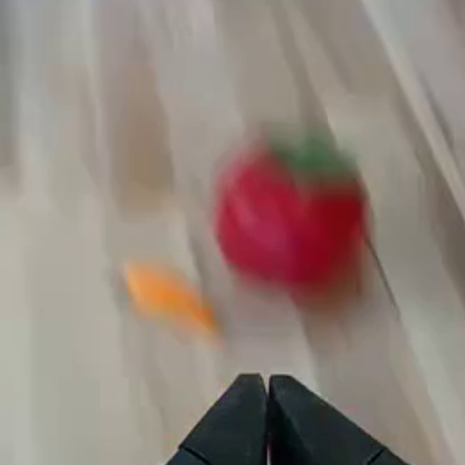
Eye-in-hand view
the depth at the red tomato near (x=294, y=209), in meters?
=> roughly 0.222 m
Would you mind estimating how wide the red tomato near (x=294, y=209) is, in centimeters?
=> roughly 6.2 cm
